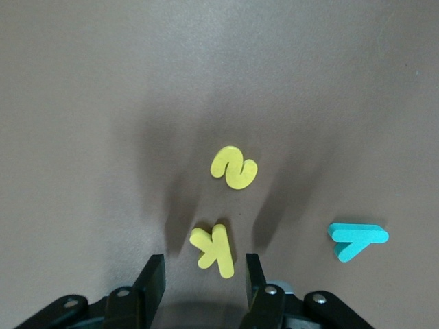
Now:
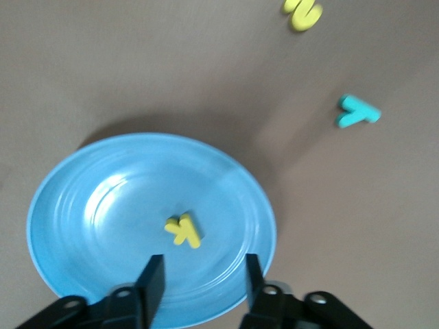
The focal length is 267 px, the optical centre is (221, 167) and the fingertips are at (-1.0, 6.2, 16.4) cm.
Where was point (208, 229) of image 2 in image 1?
out of view
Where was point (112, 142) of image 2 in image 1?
out of view
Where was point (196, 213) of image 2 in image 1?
out of view
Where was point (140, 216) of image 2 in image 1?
out of view
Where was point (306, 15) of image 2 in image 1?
[241, 174]
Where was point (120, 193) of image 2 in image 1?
out of view
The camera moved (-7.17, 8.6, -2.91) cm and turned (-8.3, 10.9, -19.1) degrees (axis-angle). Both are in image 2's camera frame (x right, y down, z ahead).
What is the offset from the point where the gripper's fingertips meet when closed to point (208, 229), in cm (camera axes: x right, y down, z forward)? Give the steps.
In image 1: out of view, so can't triangulate
Depth ≈ 23.6 cm
Right of the camera = (x − centre x) × depth / focal length = (208 − 221) × 23.6 / 267 = -1.1 cm
Down from the camera = (y − centre y) × depth / focal length = (229 − 167) × 23.6 / 267 = 5.5 cm
Offset = (right, down, depth) − fingertips = (-1.1, 5.5, 23.6) − (-1.0, 6.2, 16.4) = (-0.1, -0.7, 7.2) cm
Between the fingers? no
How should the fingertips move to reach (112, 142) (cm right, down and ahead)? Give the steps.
In image 1: out of view, so can't triangulate
Depth ≈ 18.1 cm
Right of the camera = (x − centre x) × depth / focal length = (112 − 221) × 18.1 / 267 = -7.4 cm
Down from the camera = (y − centre y) × depth / focal length = (142 − 167) × 18.1 / 267 = -1.7 cm
Offset = (right, down, depth) − fingertips = (-7.4, -1.7, 18.1) − (-1.0, 6.2, 16.4) = (-6.4, -7.9, 1.7) cm
Between the fingers? no
